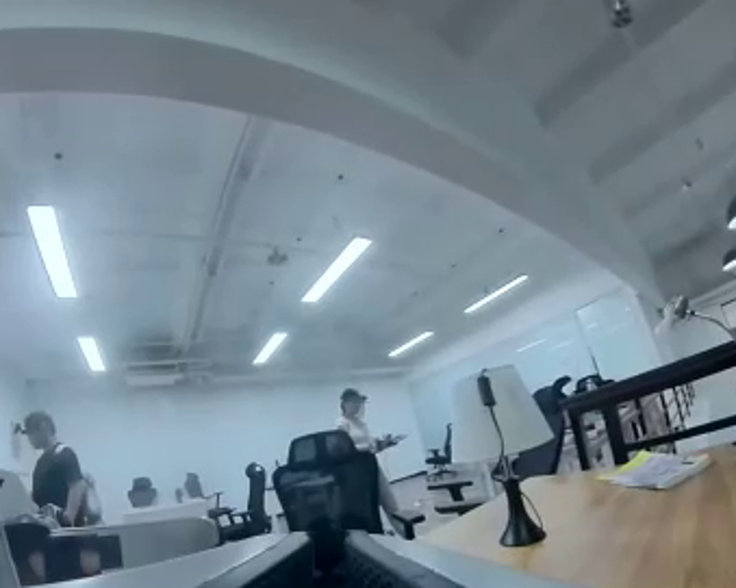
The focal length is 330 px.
### Which one is less deep in the scene, the point at (239, 280) or the point at (368, 185)?
The point at (368, 185)

### Compute the depth of the point at (287, 174) in camera coordinates. Answer in metres.
3.17 m

### Determine whether the point at (155, 118) is positioned at a distance of less than 5 m from the camera.
Yes

